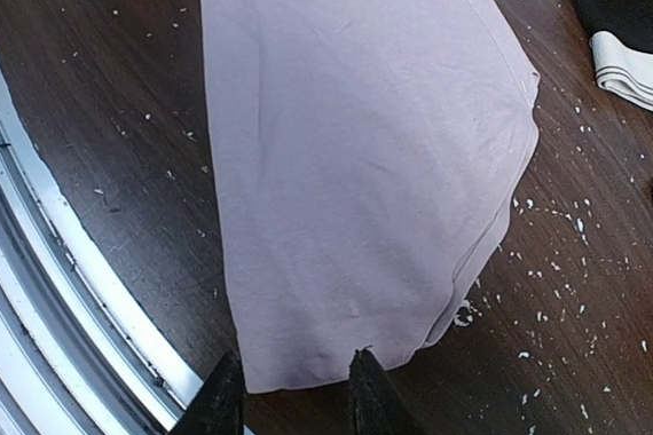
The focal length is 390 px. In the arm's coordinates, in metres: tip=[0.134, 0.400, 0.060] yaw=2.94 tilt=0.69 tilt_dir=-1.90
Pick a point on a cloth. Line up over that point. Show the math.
Cloth: pixel (371, 80)
Spot straight below the gripper: (284, 337)
Offset right in the image ≈ 0.042 m
Offset up in the image ≈ 0.110 m
Image right, in the arm's axes = (cos(yaw), sin(yaw)) = (cos(2.94), sin(2.94)) = (-0.980, 0.200)
Image up, in the arm's axes = (-sin(yaw), cos(yaw)) = (-0.200, -0.980)
Move = offset right · image right + offset up · image up = 0.042 · (-0.980, 0.200) + 0.110 · (-0.200, -0.980) = (-0.063, -0.099) m
New position = tip + move = (0.134, 0.400) + (-0.063, -0.099) = (0.071, 0.301) m
Length of the move = √((-0.063)² + (-0.099)²) = 0.117 m
Lined up before moving (within 0.02 m)? 0.117 ≥ 0.02, so no
